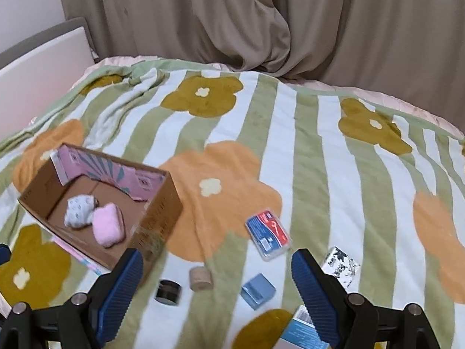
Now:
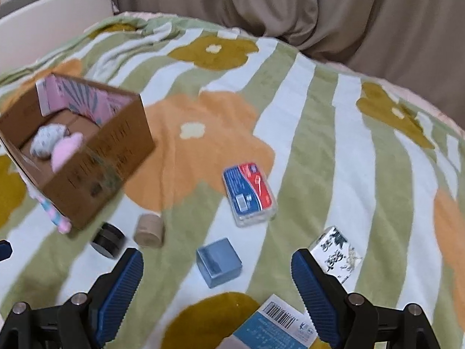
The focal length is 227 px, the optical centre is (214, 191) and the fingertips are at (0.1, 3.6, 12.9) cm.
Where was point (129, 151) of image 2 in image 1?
[167, 218]
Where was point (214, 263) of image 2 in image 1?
[258, 293]
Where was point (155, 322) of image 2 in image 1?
[221, 343]
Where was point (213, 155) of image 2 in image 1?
[232, 207]
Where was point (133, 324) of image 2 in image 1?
out of view
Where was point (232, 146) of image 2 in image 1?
[246, 196]
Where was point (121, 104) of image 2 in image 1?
[150, 179]
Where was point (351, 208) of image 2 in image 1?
[346, 229]
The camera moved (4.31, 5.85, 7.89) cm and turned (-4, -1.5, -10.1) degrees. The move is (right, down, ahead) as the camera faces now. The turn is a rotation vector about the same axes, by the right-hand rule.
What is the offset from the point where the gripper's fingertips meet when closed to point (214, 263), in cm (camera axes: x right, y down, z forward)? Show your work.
Same point in image 1: (258, 293)
Lens distortion: large, but it has little effect on this depth
With the camera's turn undone = (258, 293) rotated by (4, 1.5, 10.1) degrees = (246, 281)
Disparity in x = 246 - 214 = 32 px
Pixels from centre = 246 - 214 = 32 px
Depth = (focal length · move right - pixels from centre · move ahead) / disparity = (227 · 4.31 - 32 · 7.89) / 32 = (978.37 - 252.48) / 32 = 725.89 / 32 = 22.7 cm
Right of the camera ≈ 0.1 cm
Down from the camera ≈ 7.4 cm
Offset = (right, down, depth) - fingertips = (0.1, 7.4, 22.7) - (0.1, 3.6, 12.9) = (0.0, 3.8, 9.8) cm
If I closed now, would that point be between the fingertips? no
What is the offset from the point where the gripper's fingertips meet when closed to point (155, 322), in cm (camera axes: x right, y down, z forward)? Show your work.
Same point in image 1: (221, 343)
Lens distortion: too large to triangulate
Estimated depth ≈ 19.8 cm
Right of the camera ≈ -6.0 cm
Down from the camera ≈ 13.3 cm
Offset = (right, down, depth) - fingertips = (-6.0, 13.3, 19.8) - (0.1, 3.6, 12.9) = (-6.1, 9.7, 6.9) cm
If I closed now, would that point be between the fingertips? no
